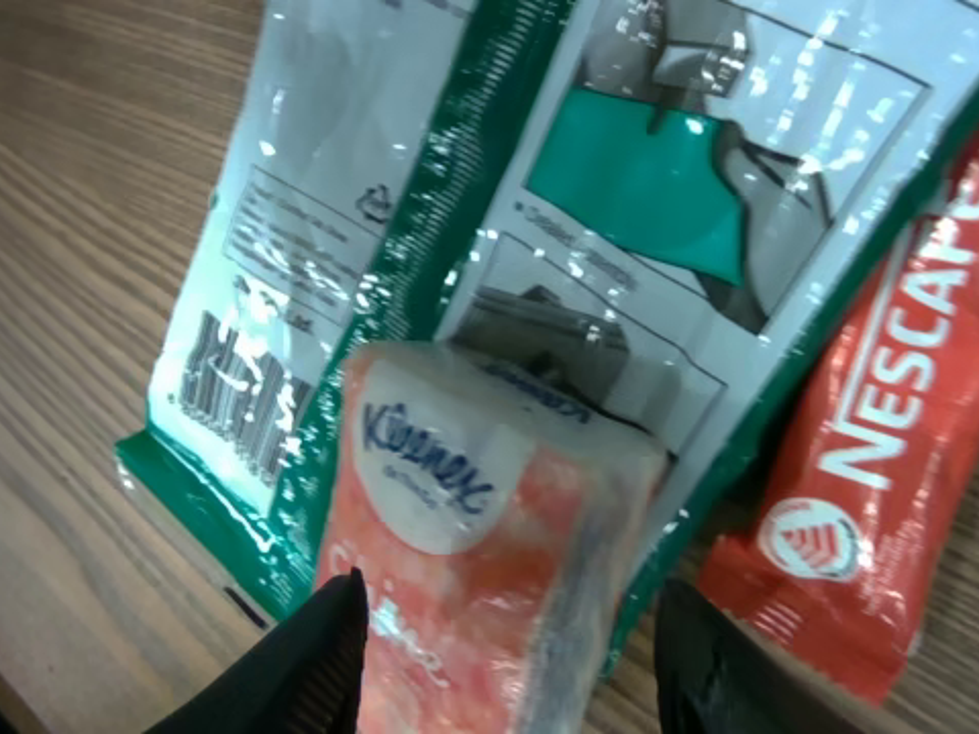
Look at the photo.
Give me the fingertip distance to the red Nescafe sachet. Approx. 0.060 m.
Q: in the end effector's frame, how should the end effector translate to align with the flat green glove package? 0.007 m left; 0.047 m up.
For the fingertips to meet the red-orange Kleenex tissue pack, what sideways, vertical and forward/back shift is required? 0.005 m left; 0.003 m up; 0.008 m forward.
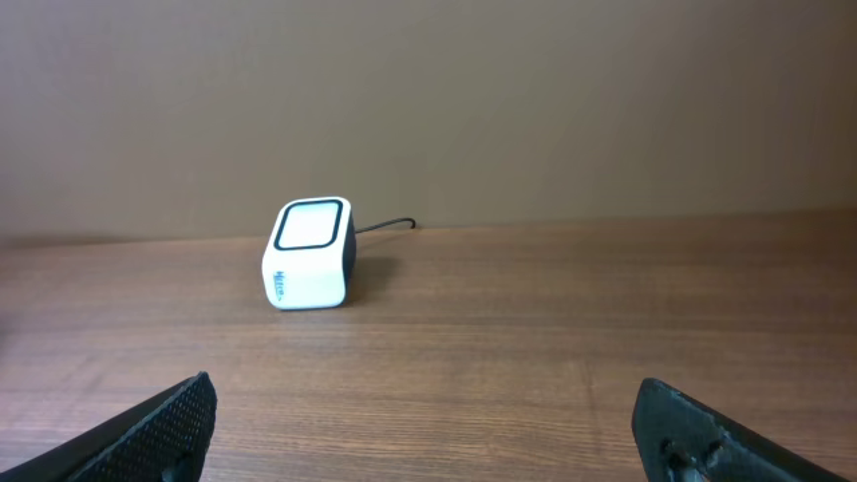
Give me the fingertip distance to the scanner. Approx. 0.389 m.
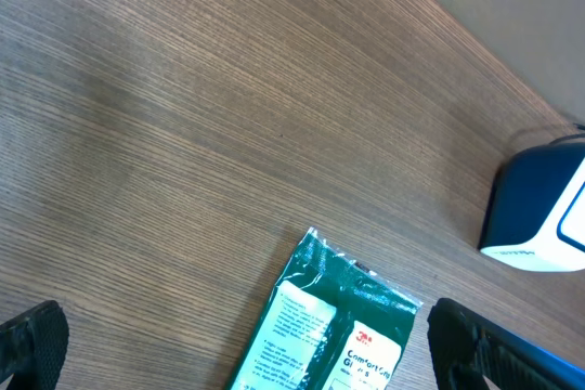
Give me the fingertip distance to the scanner at pixel (x=547, y=211). Approx. 0.339 m.
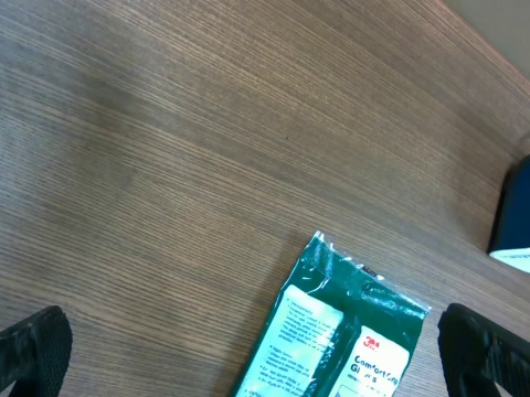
Give me the fingertip distance to the dark green flat packet at pixel (x=345, y=332). Approx. 0.205 m.
